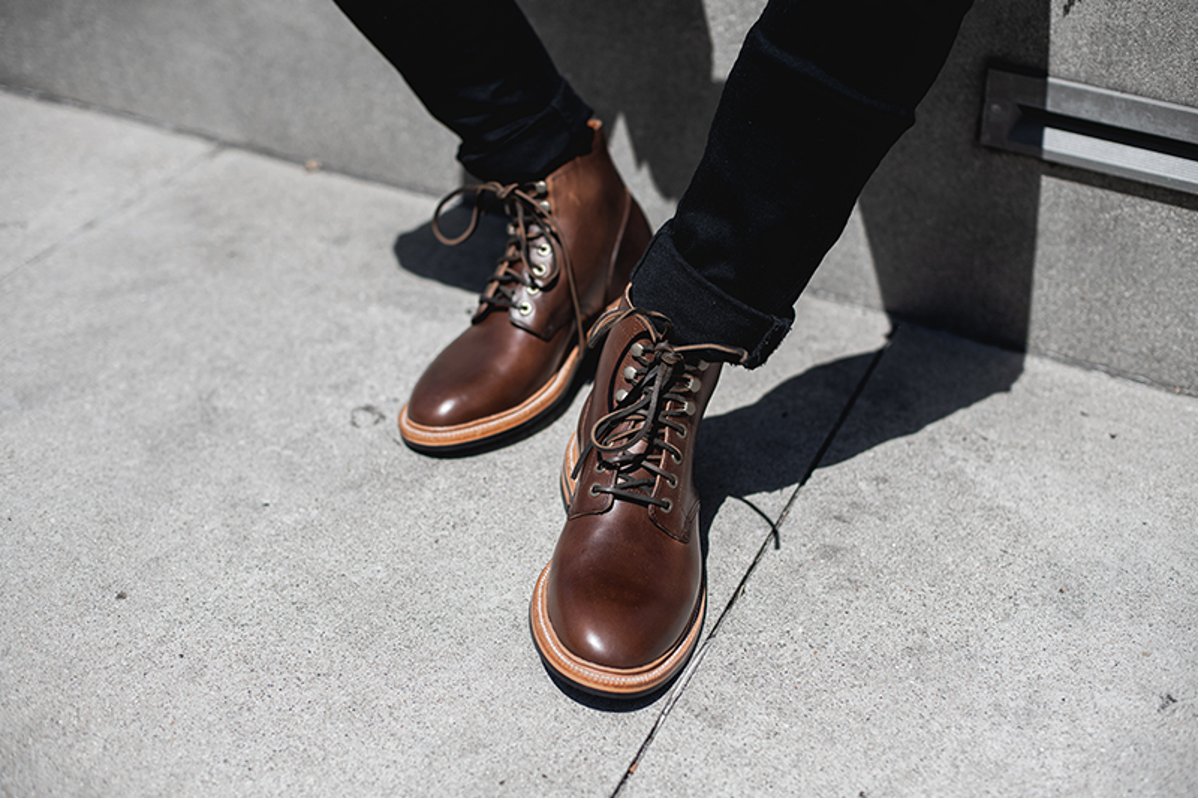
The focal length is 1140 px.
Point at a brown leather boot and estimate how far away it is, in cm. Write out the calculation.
Location: (629, 514)
Edge pixels: (605, 693), (656, 313)
Size in the image = √((656 - 605)² + (693 - 313)²) = 383 px
Real size ≈ 25.0 cm
Depth = focal length · real size / size in the image = 1140 · 25.0 / 383 = 74.4 cm
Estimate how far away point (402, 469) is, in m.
0.865
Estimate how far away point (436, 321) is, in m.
1.010
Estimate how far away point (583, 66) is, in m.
1.035
